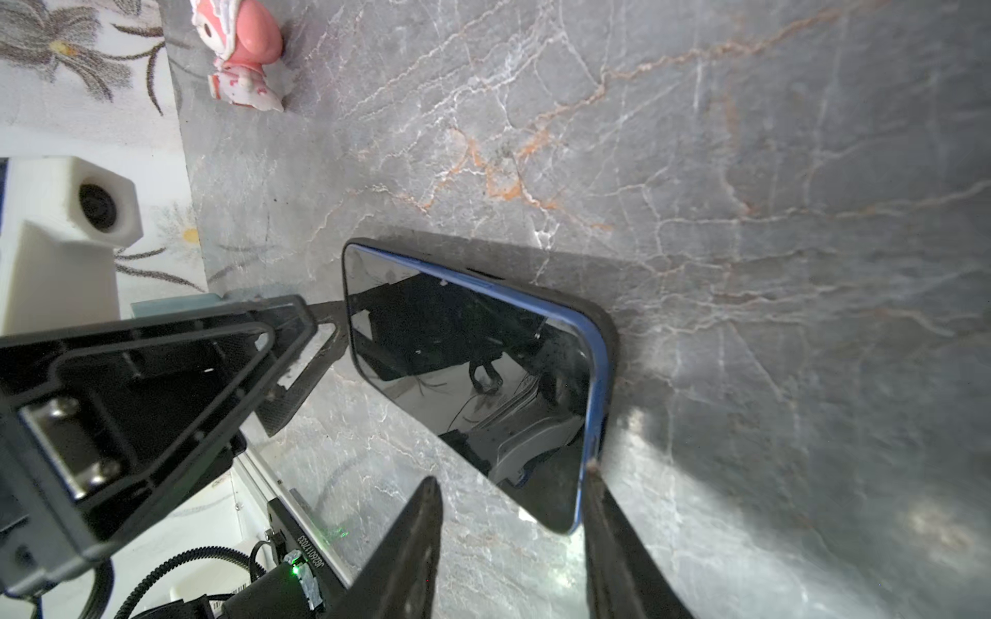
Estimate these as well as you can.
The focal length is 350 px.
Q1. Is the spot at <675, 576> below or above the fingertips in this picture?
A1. below

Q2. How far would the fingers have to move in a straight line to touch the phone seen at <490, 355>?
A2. 1.8 in

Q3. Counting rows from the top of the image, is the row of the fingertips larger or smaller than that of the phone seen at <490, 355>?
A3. larger

